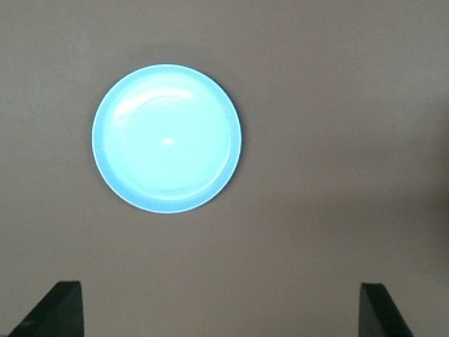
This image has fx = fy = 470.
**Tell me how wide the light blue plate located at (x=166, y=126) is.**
It measures about 18.4 cm.

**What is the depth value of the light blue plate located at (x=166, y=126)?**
The depth is 59.5 cm.

